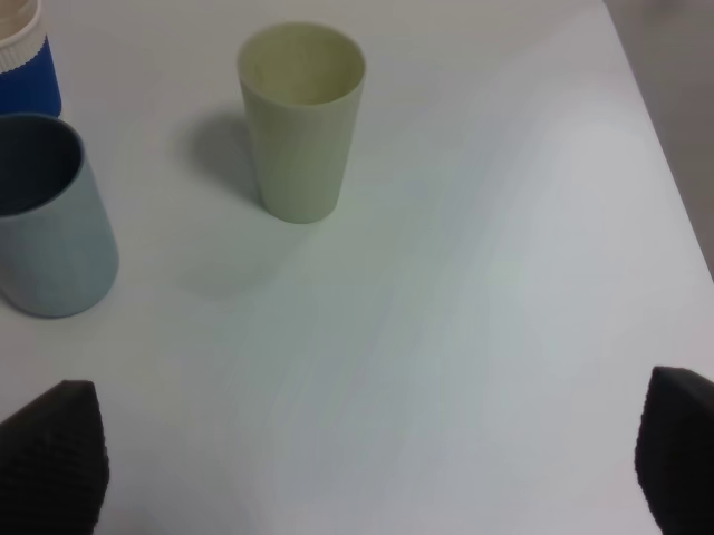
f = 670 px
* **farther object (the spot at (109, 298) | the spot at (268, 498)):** The spot at (109, 298)
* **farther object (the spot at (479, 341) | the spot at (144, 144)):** The spot at (144, 144)
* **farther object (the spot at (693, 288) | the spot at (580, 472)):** The spot at (693, 288)
